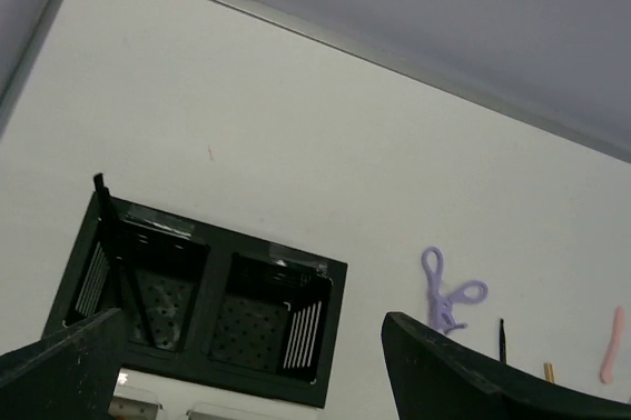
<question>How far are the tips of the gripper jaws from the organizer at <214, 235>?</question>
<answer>16.0 centimetres</answer>
